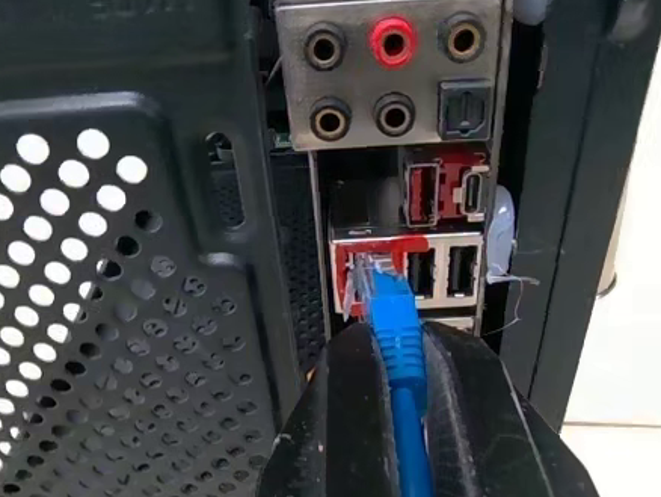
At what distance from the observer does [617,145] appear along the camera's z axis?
0.371 feet

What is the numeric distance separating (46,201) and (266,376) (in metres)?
0.060

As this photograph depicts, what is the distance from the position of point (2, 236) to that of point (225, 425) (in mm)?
68

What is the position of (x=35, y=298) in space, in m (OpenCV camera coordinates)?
(-0.062, 0.011, 0.124)

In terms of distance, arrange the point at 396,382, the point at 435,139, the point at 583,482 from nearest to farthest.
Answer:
the point at 583,482
the point at 396,382
the point at 435,139

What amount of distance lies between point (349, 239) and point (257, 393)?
0.047 metres

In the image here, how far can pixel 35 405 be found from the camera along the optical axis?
0.141 meters

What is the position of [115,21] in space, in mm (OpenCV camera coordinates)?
(-34, -35, 96)

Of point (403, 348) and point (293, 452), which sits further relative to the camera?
point (403, 348)

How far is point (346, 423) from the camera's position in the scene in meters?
0.066

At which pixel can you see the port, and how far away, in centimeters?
(353, 259), 12.3 centimeters

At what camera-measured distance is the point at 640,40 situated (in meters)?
0.102

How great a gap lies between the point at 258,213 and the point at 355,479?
0.067 metres

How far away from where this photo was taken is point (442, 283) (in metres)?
0.127

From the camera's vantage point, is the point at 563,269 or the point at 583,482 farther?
the point at 563,269

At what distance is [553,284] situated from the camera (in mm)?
130

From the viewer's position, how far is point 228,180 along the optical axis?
0.116 meters

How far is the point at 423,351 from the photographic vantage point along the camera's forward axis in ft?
0.286
